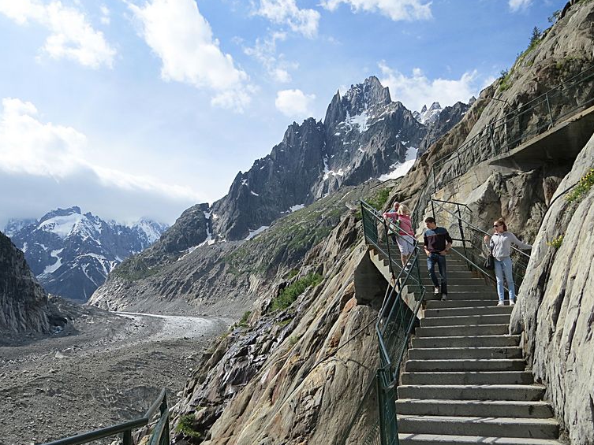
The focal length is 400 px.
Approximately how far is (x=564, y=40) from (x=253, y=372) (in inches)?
762

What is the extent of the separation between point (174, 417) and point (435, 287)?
1512 cm

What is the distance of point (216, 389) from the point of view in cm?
1780

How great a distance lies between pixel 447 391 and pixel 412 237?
16.5ft

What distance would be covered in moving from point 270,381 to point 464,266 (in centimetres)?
699

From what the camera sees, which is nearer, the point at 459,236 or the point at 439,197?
the point at 459,236

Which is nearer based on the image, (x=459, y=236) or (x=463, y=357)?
(x=463, y=357)

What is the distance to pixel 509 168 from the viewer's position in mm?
14288

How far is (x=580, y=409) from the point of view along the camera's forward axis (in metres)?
4.97

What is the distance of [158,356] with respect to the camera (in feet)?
138

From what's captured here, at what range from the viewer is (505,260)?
9275 mm

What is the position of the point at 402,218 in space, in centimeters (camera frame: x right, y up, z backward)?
(324, 13, -1262)

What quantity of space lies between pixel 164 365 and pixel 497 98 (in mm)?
35745

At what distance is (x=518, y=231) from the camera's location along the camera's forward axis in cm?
1301

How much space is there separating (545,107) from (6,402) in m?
33.3

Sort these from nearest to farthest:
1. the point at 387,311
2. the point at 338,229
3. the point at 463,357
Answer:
the point at 463,357
the point at 387,311
the point at 338,229

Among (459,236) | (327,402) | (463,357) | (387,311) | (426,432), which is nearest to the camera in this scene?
(426,432)

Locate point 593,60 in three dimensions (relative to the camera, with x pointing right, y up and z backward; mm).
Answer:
(11215, 6175, -15713)

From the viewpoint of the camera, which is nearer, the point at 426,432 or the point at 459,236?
the point at 426,432

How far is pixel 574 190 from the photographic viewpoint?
737 centimetres

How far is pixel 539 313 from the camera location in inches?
265

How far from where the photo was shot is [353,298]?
12.6 meters

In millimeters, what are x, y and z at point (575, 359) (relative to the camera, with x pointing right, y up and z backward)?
(3478, -1713, -5289)
